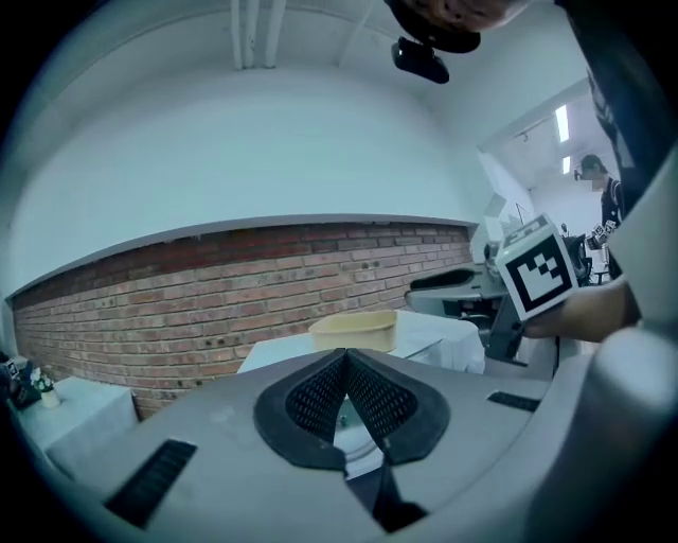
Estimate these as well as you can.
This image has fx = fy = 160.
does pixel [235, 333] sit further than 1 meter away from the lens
No.
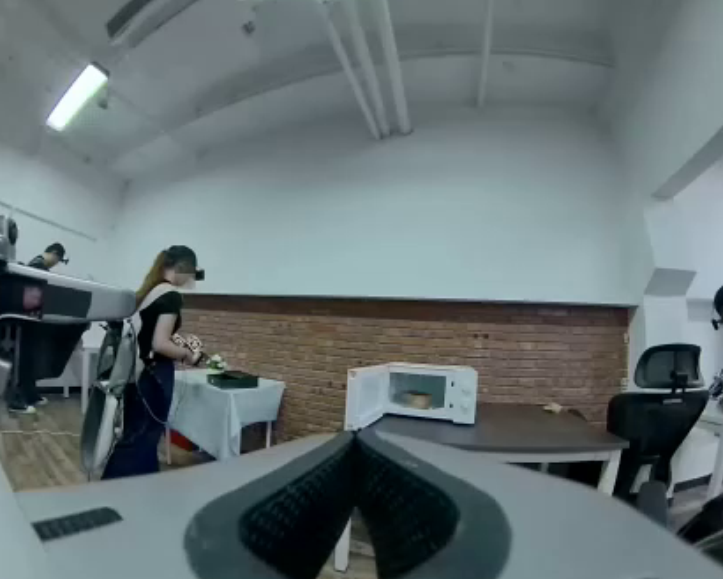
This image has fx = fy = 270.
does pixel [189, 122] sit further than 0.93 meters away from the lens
Yes.
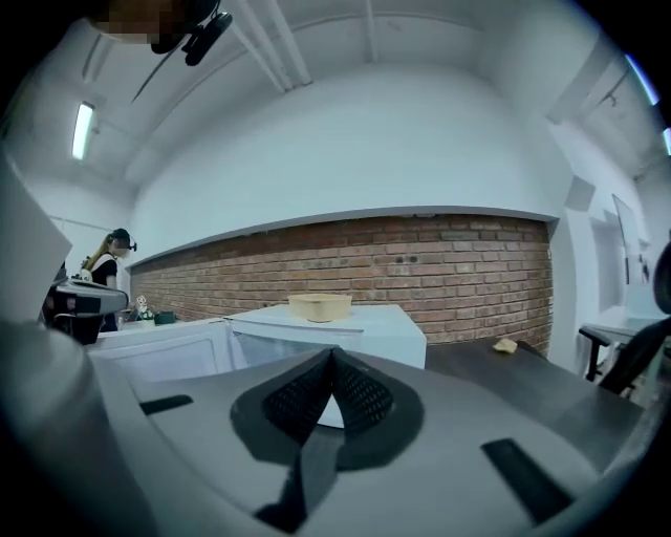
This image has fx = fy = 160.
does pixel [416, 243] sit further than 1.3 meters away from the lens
No.
